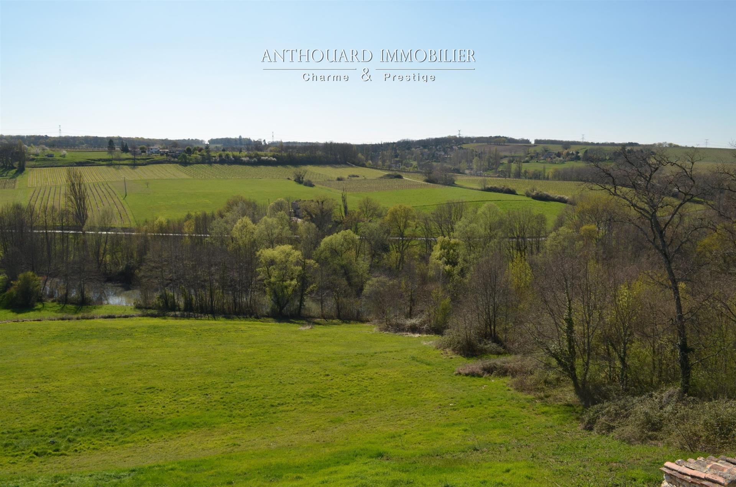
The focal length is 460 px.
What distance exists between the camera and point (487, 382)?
2820 centimetres

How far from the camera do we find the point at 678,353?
69.6 ft

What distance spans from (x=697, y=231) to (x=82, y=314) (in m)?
63.6

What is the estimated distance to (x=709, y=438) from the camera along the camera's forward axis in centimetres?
1500

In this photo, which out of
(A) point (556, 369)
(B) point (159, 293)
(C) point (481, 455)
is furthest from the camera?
(B) point (159, 293)

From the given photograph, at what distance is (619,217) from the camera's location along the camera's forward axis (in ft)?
186

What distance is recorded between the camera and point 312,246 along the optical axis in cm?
7012

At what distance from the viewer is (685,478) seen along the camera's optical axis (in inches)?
456

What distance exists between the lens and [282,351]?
124ft

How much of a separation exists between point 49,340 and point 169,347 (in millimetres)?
11788

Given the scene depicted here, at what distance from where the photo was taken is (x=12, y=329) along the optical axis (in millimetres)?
44375

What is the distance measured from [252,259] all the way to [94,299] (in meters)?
22.5

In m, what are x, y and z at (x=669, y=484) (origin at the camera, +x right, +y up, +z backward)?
(7.92, -6.33, -12.04)

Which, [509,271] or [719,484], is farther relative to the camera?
[509,271]

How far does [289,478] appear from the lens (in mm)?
16156

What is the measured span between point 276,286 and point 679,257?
41.4 m

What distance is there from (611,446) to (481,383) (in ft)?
38.9

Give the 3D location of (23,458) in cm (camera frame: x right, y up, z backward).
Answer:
(-1522, -951, -2028)

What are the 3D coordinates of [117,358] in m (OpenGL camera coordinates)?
(-19.38, -8.87, -35.47)

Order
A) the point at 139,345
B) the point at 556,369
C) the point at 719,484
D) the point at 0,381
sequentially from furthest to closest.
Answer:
the point at 139,345 > the point at 0,381 > the point at 556,369 > the point at 719,484

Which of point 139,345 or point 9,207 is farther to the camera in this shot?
point 9,207

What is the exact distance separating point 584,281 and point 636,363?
4722 mm

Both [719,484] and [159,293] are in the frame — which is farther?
[159,293]
